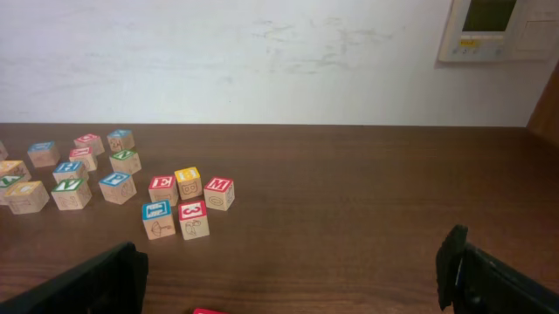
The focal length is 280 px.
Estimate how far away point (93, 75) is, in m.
0.579
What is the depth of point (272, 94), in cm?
59.9
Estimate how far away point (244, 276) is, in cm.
28.7
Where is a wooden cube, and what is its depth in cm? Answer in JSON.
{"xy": [158, 221], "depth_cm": 32.3}
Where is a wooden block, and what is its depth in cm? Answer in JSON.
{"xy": [218, 188], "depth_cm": 36.7}
